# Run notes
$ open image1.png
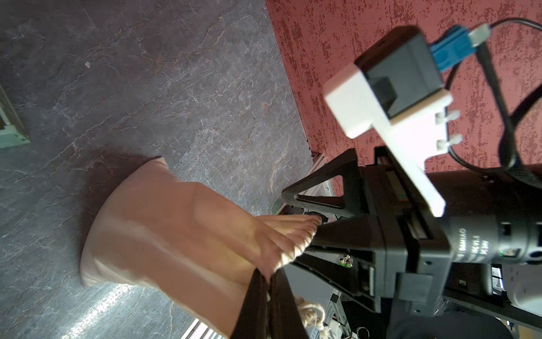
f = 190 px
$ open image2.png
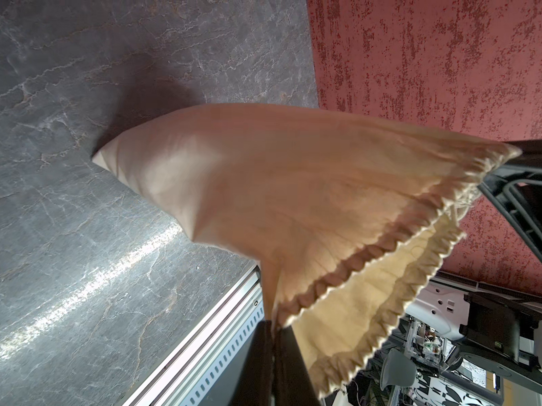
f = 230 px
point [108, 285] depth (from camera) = 277mm.
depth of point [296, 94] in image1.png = 679mm.
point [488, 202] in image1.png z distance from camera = 117mm.
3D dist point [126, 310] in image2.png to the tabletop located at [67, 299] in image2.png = 66mm.
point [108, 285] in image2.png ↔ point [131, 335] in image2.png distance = 76mm.
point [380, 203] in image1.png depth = 127mm.
